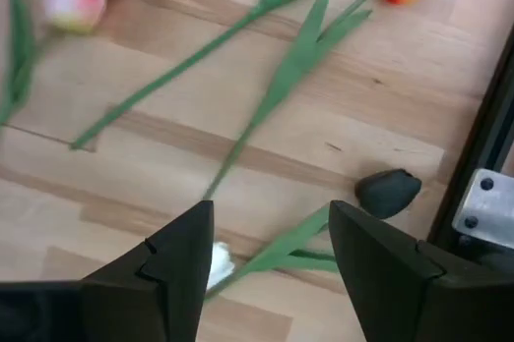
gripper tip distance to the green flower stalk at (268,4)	19.1 cm
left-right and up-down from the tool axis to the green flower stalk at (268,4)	right by 0.4 cm, up by 8.3 cm
